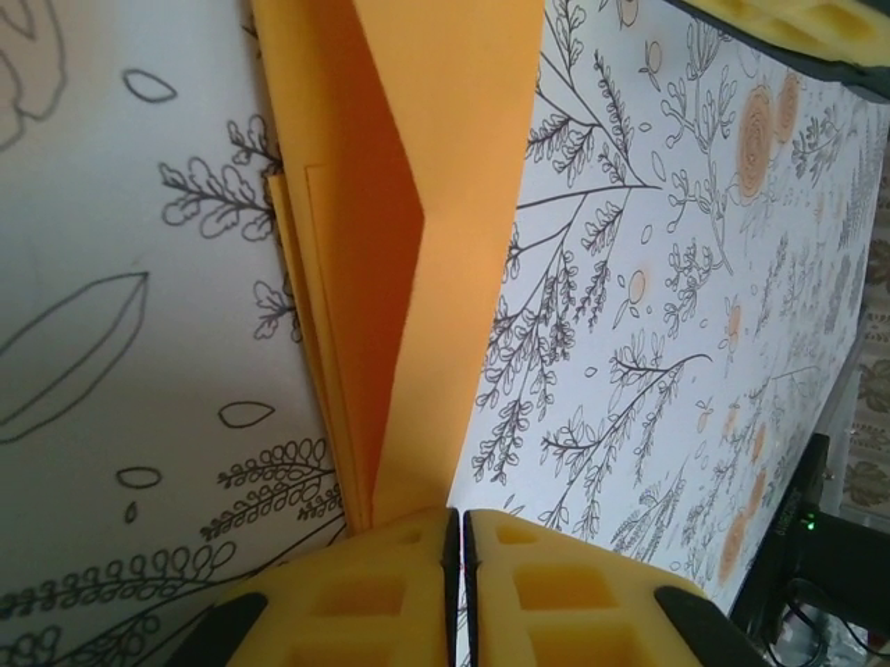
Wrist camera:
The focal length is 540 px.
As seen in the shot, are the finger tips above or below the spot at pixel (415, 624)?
above
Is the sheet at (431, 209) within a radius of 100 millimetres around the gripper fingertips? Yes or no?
yes
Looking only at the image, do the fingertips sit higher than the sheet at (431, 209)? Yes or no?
no
